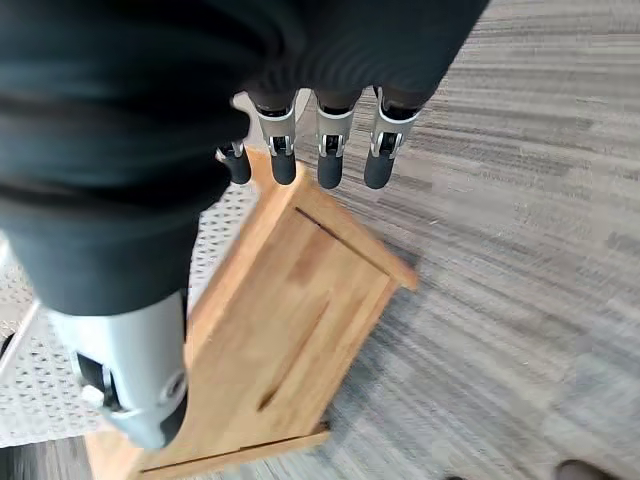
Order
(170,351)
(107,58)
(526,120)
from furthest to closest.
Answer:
1. (526,120)
2. (170,351)
3. (107,58)

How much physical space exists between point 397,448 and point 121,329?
615 mm

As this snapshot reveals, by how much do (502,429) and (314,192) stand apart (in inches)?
17.92

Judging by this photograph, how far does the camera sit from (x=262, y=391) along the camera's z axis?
1.523ft

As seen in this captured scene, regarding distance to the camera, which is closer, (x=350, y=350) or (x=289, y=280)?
(x=289, y=280)

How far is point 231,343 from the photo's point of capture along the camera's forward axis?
387 millimetres

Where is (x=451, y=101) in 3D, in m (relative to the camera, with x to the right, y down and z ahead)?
(0.339, -0.349, 0.725)

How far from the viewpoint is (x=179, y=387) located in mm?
83

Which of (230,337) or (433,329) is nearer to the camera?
(230,337)

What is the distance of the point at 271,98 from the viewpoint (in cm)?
11.4

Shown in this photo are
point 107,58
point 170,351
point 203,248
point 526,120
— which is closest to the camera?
point 107,58

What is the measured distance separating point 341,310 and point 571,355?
1.103ft

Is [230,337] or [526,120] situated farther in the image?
[526,120]

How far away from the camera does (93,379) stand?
7.1cm

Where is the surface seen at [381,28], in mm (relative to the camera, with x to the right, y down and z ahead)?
(16, -47, 65)

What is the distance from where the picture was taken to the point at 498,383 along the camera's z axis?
0.498m

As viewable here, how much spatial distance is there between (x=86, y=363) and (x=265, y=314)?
33.4cm

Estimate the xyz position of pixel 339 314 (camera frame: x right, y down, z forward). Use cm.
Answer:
(5.8, 9.6, 50.5)

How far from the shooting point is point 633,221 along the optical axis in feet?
1.516

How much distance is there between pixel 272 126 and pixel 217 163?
0.080 metres

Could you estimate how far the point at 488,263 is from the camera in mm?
564

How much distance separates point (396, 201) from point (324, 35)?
0.694 meters

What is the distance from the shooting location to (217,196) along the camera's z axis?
0.228 ft
